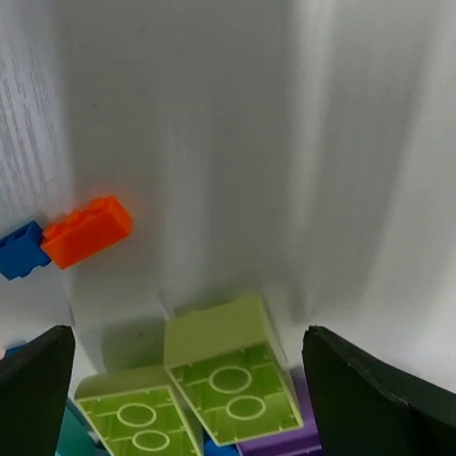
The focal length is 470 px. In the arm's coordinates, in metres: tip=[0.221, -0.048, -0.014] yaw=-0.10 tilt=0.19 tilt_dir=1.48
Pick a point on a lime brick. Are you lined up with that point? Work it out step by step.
Lime brick: at (132, 409)
Spot straight below the gripper: (186, 338)
Offset right in the picture ≈ -0.018 m
Offset up in the picture ≈ -0.022 m
Picture right, in the arm's axes = (cos(yaw), sin(yaw)) = (cos(-0.10), sin(-0.10)) = (0.995, -0.100)
Picture up, in the arm's axes = (-sin(yaw), cos(yaw)) = (0.100, 0.995)
Move = offset right · picture right + offset up · picture up = -0.018 · (0.995, -0.100) + (-0.022) · (0.100, 0.995) = (-0.020, -0.020) m
Target = tip + move = (0.221, -0.048) + (-0.020, -0.020) = (0.201, -0.068) m
Length of the move = √((-0.020)² + (-0.020)²) = 0.028 m
Lined up (within 0.02 m)? 0.028 ≥ 0.02, so no
